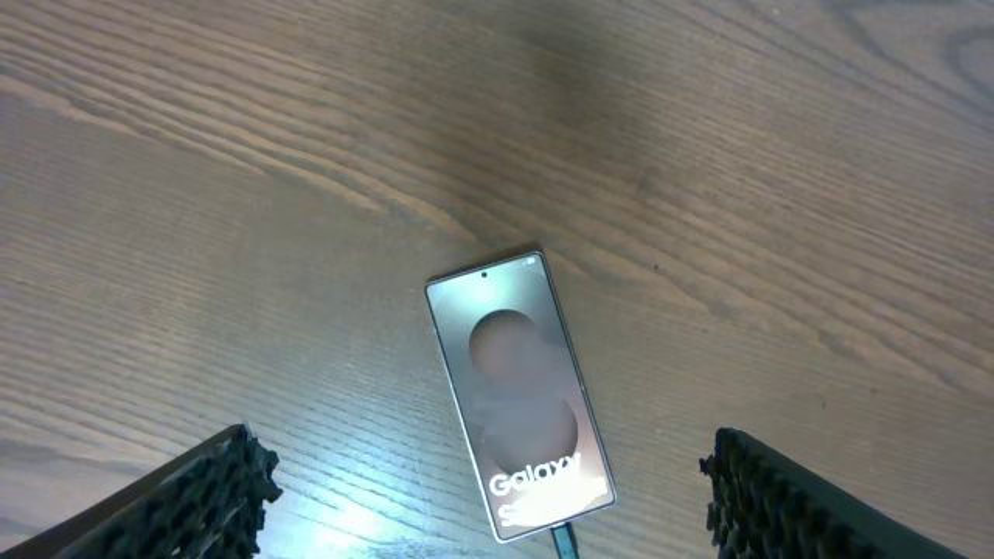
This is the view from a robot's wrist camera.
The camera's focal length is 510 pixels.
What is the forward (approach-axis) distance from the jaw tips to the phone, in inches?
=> 7.0
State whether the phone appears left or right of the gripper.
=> right
